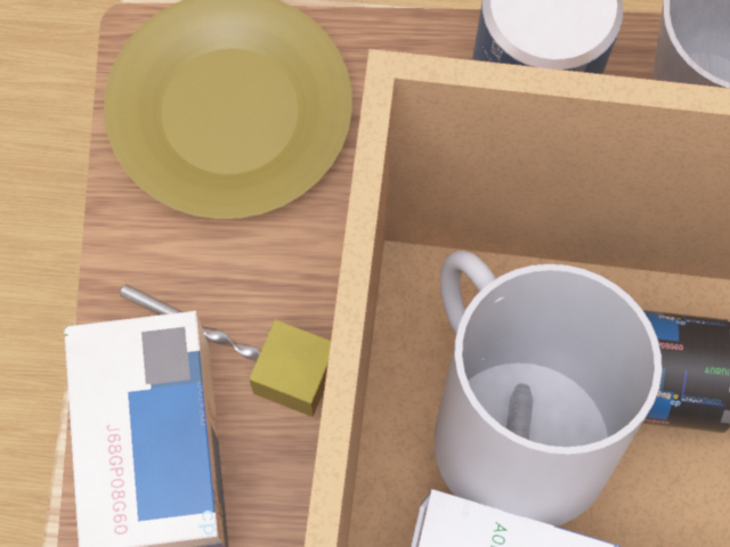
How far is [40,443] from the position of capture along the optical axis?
5.053 feet

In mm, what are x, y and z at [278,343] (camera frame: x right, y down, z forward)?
(-46, 38, 784)

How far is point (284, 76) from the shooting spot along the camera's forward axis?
34.10 inches

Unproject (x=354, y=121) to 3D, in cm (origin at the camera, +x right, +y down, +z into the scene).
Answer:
(-0.6, -9.0, 86.2)

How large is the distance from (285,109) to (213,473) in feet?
0.763

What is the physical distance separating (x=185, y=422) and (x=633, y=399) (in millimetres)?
222

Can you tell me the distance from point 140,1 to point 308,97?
12.3cm

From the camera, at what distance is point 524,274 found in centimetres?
65.6

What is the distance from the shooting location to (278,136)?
855mm

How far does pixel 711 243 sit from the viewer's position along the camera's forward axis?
0.778 metres

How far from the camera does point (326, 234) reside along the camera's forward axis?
0.841 metres

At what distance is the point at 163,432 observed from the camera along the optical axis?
0.731m

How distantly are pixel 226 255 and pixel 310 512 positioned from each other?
28.9 cm

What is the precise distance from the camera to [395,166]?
0.727 meters

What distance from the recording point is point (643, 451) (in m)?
0.801

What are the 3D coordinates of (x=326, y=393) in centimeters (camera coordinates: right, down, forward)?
(-1.5, 4.8, 58.8)

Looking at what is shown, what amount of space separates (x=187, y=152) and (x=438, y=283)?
16.6 cm
